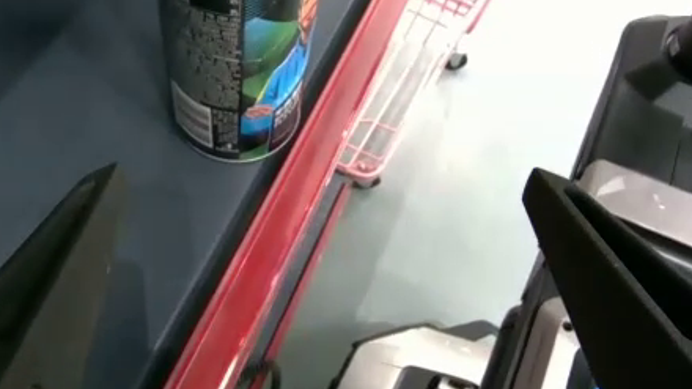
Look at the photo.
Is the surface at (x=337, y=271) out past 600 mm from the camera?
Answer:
Yep
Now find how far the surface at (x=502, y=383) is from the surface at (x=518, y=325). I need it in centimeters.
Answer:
5 cm
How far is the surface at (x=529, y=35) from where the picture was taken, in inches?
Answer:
67 in
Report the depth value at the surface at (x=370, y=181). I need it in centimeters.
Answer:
128 cm
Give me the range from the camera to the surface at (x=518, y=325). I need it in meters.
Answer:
0.41 m
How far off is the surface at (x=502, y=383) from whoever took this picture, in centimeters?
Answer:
38 cm
